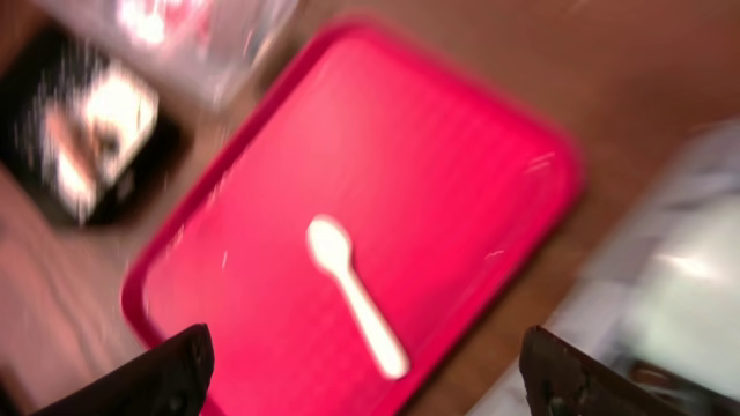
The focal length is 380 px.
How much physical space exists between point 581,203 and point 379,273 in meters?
0.184

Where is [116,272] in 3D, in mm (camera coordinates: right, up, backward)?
(-284, -74, -423)

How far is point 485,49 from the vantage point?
1.205 ft

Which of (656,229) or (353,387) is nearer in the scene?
(656,229)

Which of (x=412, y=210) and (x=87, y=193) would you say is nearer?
(x=412, y=210)

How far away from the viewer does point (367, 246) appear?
0.354 meters

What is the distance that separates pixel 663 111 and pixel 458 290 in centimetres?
23.2

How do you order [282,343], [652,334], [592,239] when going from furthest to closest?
1. [282,343]
2. [592,239]
3. [652,334]

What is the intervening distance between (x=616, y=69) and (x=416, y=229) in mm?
229

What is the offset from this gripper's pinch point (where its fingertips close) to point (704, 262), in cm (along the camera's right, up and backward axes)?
(17.1, 0.7, -9.3)

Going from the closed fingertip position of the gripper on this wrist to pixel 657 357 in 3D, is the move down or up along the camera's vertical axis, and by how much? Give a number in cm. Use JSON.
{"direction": "down", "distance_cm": 5.1}

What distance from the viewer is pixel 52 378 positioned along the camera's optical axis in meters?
0.417

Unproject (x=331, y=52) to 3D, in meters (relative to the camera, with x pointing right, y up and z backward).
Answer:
(-0.038, 0.168, -0.405)

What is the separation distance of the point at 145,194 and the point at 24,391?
0.849ft

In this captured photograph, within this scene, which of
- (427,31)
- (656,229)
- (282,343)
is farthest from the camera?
(427,31)

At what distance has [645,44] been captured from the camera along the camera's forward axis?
1.084ft

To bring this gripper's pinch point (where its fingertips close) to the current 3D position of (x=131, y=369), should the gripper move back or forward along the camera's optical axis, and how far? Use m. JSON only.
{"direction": "back", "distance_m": 0.027}

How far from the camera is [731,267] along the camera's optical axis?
18.1 cm

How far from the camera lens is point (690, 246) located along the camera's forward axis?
19.4 cm

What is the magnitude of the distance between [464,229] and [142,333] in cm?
34.4

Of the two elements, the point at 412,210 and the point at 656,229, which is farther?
the point at 412,210

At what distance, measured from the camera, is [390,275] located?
0.344 meters

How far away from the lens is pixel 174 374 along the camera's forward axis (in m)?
0.076

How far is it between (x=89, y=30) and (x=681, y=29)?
0.680 metres

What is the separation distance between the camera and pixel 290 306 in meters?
0.360

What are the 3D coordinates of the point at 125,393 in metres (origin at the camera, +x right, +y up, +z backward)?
(-0.040, -0.031, -0.062)

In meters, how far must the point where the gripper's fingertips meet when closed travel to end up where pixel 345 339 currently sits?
0.262
